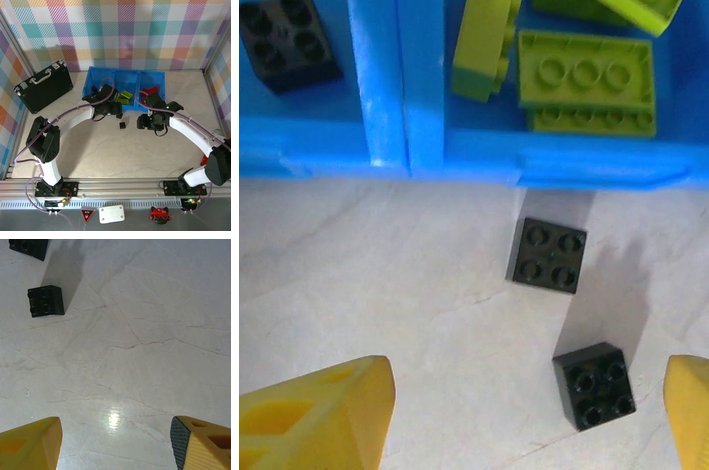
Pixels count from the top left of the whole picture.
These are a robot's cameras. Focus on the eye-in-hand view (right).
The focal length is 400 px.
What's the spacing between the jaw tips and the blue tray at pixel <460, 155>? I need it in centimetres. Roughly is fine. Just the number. 8
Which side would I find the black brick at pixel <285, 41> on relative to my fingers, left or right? left
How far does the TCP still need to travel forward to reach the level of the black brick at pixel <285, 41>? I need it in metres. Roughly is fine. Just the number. 0.12
